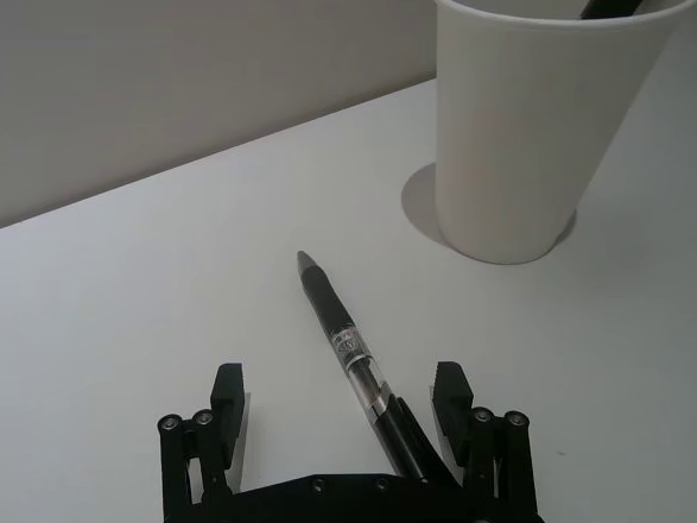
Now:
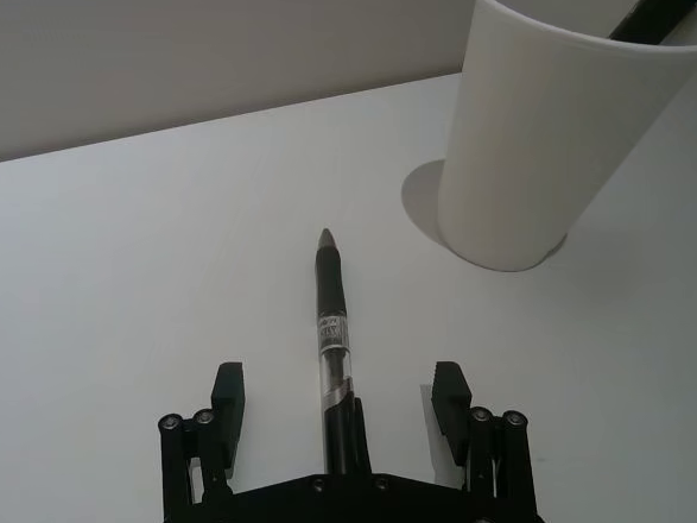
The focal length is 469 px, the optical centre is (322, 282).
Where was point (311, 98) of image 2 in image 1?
[307, 117]
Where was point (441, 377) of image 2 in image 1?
[441, 377]
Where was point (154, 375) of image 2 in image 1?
[169, 401]
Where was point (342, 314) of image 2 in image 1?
[350, 325]
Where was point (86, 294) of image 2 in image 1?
[102, 330]
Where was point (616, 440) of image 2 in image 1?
[641, 425]
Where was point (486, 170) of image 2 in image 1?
[473, 166]
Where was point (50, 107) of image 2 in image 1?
[59, 159]
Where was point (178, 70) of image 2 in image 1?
[175, 109]
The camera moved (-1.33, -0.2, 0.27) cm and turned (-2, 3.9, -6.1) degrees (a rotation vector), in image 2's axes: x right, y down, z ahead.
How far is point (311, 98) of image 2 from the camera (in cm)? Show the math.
In image 1: (307, 117)
Lens distortion: small
Without the rotation = (307, 117) rotated by (2, -3.9, 6.1) degrees = (293, 95)
Parallax in x = 293 - 311 = -18 px
Pixels from centre = 293 - 322 = -29 px
Depth = (focal length * move right - pixels from centre * move ahead) / parallax = (469 * (-1.33) - (-29) * 0.27) / (-18) = (-623.77 - (-7.83)) / (-18) = -615.94 / (-18) = 34.2 cm
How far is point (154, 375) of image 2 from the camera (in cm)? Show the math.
In image 1: (169, 401)
Lens distortion: small
Without the rotation = (169, 401) rotated by (2, -3.9, 6.1) degrees = (123, 368)
Parallax in x = 123 - 154 = -31 px
Pixels from centre = 123 - 322 = -199 px
Depth = (focal length * move right - pixels from centre * move ahead) / parallax = (469 * (-1.33) - (-199) * 0.27) / (-31) = (-623.77 - (-53.73)) / (-31) = -570.04 / (-31) = 18.4 cm
